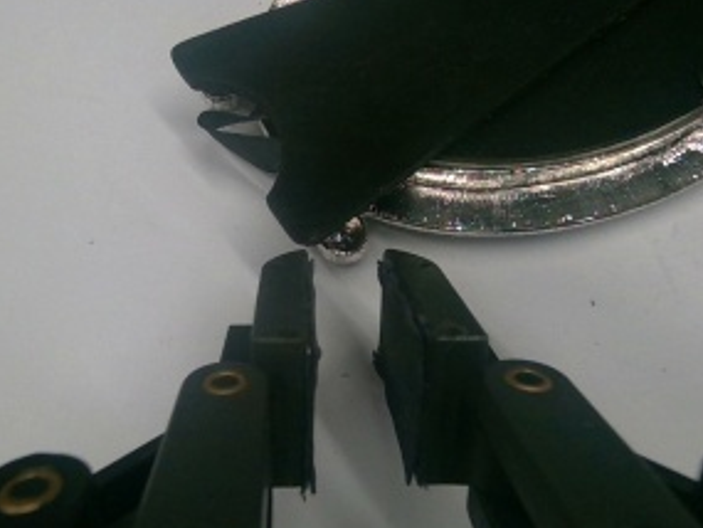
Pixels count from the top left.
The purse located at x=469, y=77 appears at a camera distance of 13 cm.
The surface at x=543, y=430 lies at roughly 6 cm from the camera.
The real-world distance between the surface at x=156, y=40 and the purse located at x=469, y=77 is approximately 10 cm.
